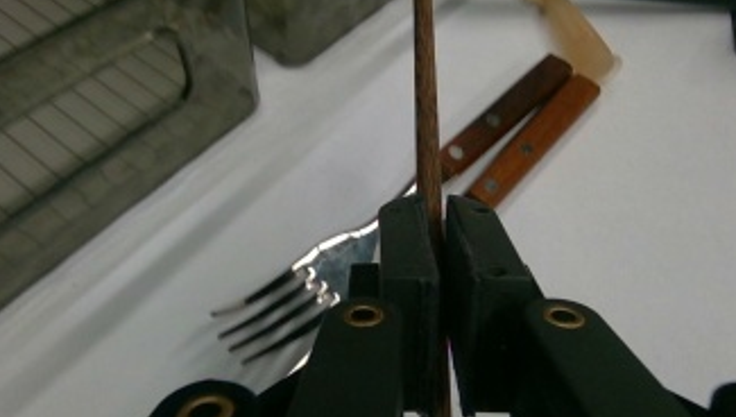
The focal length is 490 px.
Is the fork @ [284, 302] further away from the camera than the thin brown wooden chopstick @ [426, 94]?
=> yes
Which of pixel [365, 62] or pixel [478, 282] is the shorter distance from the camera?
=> pixel [478, 282]
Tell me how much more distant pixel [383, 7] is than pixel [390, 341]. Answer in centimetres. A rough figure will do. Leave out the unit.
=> 20
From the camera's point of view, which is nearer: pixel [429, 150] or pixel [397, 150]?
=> pixel [429, 150]
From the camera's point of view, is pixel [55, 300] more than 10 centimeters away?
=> yes
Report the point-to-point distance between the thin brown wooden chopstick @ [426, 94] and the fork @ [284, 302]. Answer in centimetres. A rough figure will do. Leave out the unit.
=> 9
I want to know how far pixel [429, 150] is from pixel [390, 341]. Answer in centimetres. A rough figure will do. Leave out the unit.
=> 5
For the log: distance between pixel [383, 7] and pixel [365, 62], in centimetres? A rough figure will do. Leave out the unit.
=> 4
